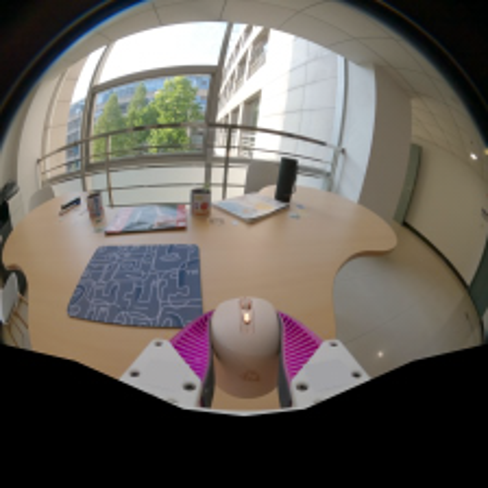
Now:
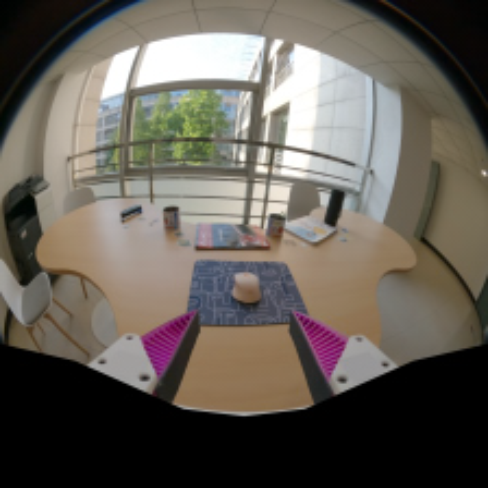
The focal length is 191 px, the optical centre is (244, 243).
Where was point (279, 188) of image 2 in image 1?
[238, 170]
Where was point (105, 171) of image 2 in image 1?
[71, 168]
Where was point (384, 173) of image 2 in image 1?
[357, 151]
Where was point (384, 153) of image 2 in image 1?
[357, 131]
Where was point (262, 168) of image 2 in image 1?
[220, 151]
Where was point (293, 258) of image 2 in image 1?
[213, 239]
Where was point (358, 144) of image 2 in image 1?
[329, 124]
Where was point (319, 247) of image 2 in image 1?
[256, 225]
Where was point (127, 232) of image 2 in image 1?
[60, 223]
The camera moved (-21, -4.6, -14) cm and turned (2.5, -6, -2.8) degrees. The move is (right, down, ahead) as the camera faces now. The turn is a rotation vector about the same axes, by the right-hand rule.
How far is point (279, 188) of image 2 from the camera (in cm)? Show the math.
In image 1: (238, 170)
Lens distortion: small
With the camera's turn undone = (238, 170) rotated by (-2.5, 6, 2.8) degrees = (261, 179)
Disparity in x = 261 − 279 = -18 px
Pixels from centre = 261 − 244 = 17 px
Depth = (focal length × move right − pixels from centre × move ahead) / disparity = (191 × (-21) − 17 × (-14)) / (-18) = (-4011 − (-238)) / (-18) = -3773 / (-18) = 209.6 cm
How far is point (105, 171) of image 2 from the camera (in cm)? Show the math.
In image 1: (71, 168)
Lens distortion: too large to triangulate
Depth ≈ 178.5 cm
